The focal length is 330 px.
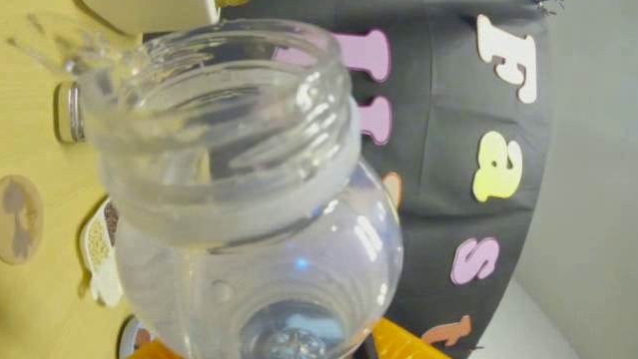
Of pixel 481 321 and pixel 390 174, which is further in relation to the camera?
pixel 481 321

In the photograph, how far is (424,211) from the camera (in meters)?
0.980

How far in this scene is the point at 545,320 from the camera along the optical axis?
52.86 inches

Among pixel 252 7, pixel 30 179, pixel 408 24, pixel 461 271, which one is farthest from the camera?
pixel 461 271

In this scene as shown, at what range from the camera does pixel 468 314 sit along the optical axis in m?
1.150

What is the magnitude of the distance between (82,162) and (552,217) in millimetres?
1780

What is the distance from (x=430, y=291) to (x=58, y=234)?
1.103 metres

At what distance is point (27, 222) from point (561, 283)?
1.982 metres

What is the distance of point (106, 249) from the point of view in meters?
0.352

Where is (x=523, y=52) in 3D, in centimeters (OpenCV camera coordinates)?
(85.6, -60.3, 106.5)

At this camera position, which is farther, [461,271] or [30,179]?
[461,271]

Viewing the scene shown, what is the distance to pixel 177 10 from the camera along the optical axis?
33.8cm

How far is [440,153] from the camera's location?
969mm

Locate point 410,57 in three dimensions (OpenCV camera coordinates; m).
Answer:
(0.281, -0.420, 0.898)

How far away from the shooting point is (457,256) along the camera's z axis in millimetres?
1061

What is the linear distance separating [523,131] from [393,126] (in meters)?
0.621

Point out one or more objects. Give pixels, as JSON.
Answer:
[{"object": "bottle", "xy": [256, 235]}]

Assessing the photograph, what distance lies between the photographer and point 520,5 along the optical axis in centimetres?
105.0
